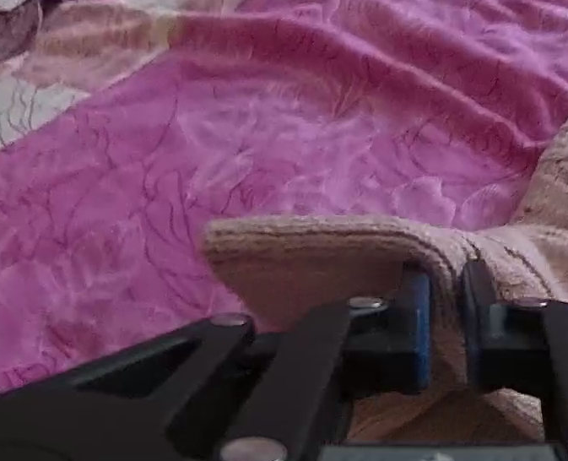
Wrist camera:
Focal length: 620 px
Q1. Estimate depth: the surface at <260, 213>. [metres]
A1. 0.292 metres

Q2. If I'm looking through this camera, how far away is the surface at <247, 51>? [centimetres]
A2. 39.3 centimetres

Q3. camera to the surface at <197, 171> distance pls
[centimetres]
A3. 32.3 centimetres

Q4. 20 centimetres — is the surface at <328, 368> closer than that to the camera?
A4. yes

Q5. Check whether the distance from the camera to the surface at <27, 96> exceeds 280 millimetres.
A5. yes

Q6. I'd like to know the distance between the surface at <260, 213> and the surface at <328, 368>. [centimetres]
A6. 21.4 centimetres

